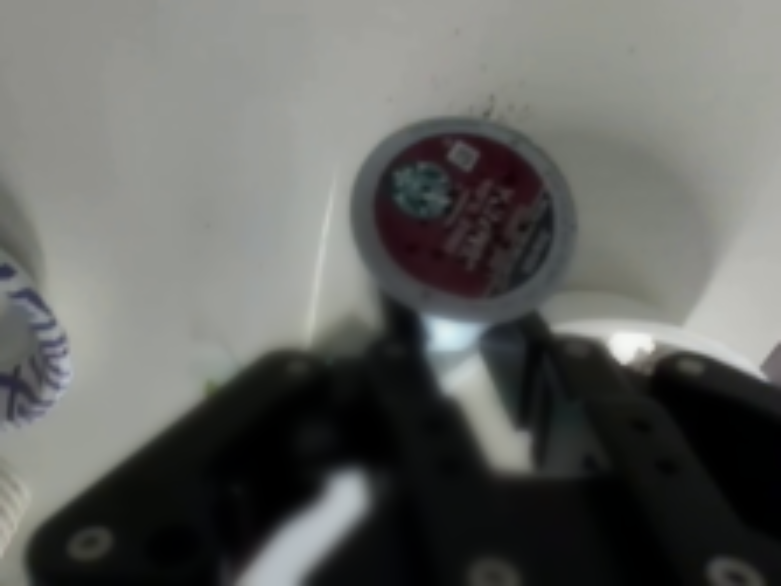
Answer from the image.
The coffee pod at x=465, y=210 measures five centimetres across.
